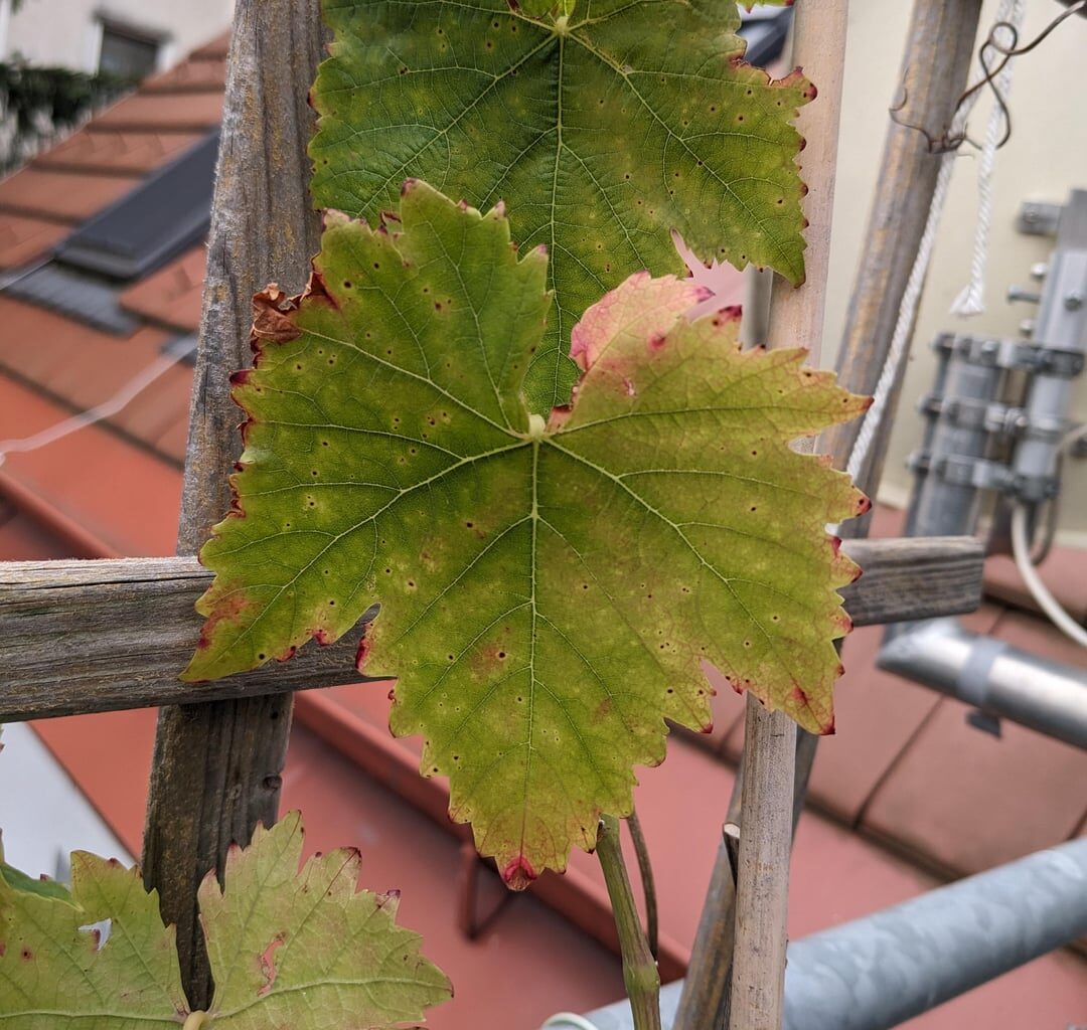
Looking through the camera, the metal clamp at (982, 475) is about 89.4 cm away.
Comparing how far the spot at pixel (31, 686) and the red clay roof tile at (114, 151) are from the camera, the nearer is the spot at pixel (31, 686).
distance from the metal clamp at (982, 475) to the red clay roof tile at (114, 151) is roughly 144.9 cm
The estimated distance from the spot at pixel (31, 686) to the spot at pixel (1025, 766) is 63.8 cm.
From the spot at pixel (949, 267) to the spot at pixel (701, 612) it is 73.9 cm.
